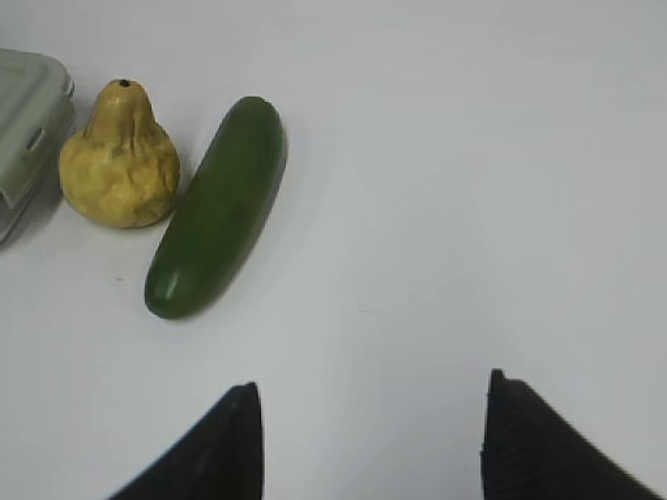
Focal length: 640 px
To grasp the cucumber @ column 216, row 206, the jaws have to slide left.
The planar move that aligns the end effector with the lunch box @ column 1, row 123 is 21.5 cm to the left and 0.5 cm up.
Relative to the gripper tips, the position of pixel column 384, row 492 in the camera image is lower.
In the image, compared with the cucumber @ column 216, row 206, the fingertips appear lower.
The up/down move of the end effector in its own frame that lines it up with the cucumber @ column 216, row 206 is 4.1 cm down.
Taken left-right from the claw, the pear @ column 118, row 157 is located 14.4 cm to the left.
